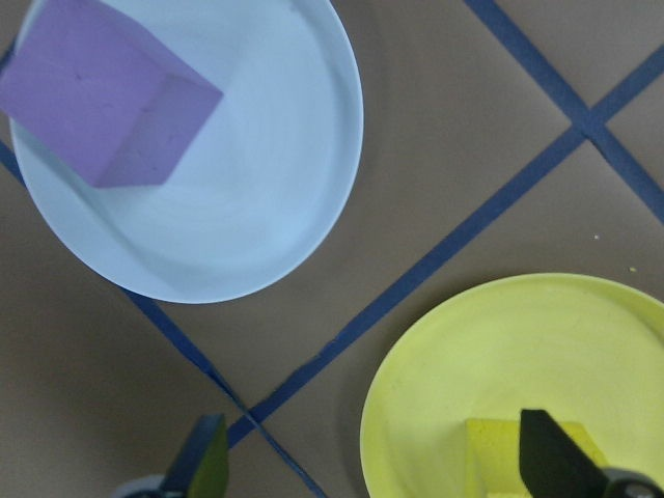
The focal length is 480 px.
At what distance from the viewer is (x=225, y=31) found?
24.3 cm

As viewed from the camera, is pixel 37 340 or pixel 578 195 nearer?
pixel 578 195

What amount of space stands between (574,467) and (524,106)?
6.91 inches

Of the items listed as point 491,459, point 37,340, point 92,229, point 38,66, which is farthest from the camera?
point 37,340

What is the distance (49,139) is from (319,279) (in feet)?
0.464

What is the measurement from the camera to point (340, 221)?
0.256m

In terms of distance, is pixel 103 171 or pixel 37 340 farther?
pixel 37 340

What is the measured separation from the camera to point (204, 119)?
25.0 cm

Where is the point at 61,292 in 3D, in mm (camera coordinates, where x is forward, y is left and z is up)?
(286, 164, -26)

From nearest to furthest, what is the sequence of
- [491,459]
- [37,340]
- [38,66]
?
1. [38,66]
2. [491,459]
3. [37,340]

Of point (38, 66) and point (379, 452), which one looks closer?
point (38, 66)

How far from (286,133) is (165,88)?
68mm

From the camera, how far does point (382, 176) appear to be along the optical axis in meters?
0.249

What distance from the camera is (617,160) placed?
0.233 m

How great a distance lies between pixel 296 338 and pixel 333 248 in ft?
0.185

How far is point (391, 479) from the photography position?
270mm

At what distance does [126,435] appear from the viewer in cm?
29.6

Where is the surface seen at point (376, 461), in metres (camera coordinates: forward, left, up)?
(0.266, -0.022, -0.118)

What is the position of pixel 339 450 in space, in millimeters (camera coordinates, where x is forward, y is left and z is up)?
(279, -2, -118)

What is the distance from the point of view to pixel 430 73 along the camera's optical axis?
0.237 m

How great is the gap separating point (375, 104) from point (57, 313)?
0.733 ft

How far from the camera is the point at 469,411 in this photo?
0.262 metres

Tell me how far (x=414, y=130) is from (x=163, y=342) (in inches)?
7.36
